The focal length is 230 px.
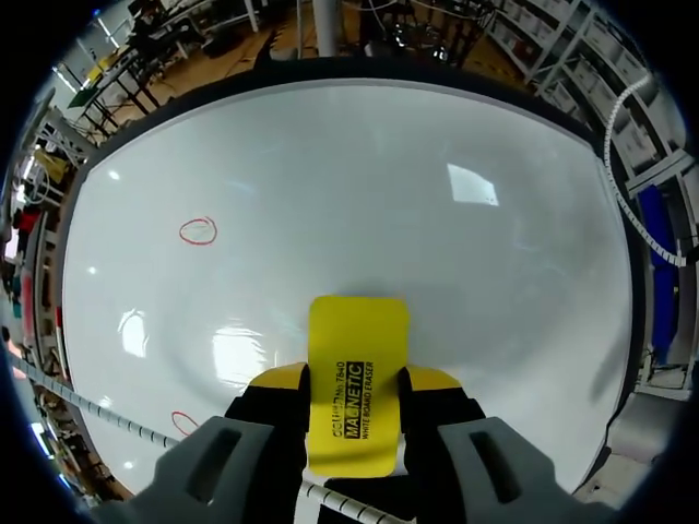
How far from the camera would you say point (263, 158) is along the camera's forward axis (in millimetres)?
151

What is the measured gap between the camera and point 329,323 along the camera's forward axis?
0.10 m

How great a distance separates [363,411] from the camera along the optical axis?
0.09m

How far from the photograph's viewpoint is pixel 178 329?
0.430 feet

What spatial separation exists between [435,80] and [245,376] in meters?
0.31

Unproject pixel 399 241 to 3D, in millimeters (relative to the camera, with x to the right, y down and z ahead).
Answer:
(27, -16, 141)

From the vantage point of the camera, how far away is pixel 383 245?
0.14 m

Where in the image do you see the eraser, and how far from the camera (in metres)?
[355, 382], 0.092 metres

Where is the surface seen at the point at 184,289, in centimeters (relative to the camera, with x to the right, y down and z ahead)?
(-12.6, 1.7, 13.6)

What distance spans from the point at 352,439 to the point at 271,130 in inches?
8.49

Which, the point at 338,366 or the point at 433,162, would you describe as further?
the point at 433,162

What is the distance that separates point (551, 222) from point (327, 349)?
20.5cm

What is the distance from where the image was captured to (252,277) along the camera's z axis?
5.40 inches

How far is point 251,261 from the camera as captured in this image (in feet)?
0.46

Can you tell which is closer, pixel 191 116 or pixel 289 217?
pixel 289 217

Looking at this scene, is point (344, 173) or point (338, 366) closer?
point (338, 366)

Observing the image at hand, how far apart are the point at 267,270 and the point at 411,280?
0.294 ft

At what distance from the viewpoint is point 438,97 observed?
163 mm
